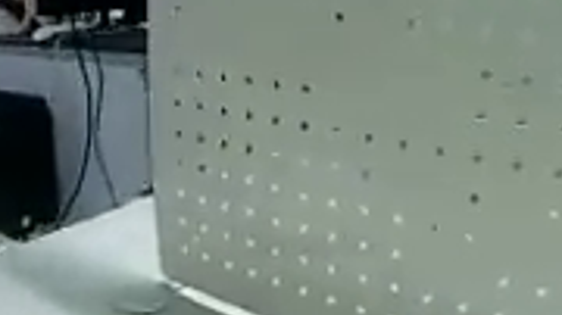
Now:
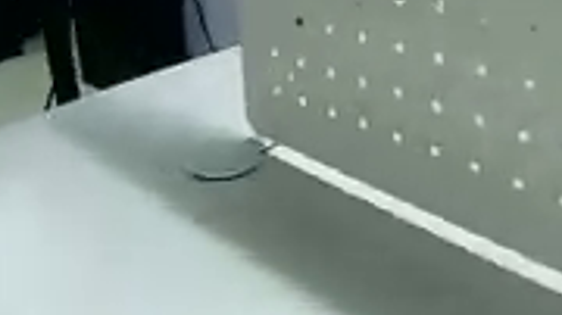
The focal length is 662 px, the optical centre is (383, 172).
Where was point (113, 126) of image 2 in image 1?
[53, 274]
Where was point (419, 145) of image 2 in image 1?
[293, 286]
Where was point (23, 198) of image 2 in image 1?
out of view
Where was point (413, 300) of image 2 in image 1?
out of view
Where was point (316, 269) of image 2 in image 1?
out of view
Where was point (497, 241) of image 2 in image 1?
out of view
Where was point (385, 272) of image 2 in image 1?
out of view
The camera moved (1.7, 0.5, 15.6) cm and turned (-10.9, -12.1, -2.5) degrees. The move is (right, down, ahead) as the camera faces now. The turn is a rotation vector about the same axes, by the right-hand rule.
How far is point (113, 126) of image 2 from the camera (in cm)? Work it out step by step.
Match in image 1: (53, 274)
Lens distortion: too large to triangulate
Estimated depth ≈ 49.9 cm
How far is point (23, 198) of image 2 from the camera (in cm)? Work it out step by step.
Match in image 1: out of view, so can't triangulate
Estimated depth ≈ 39.8 cm
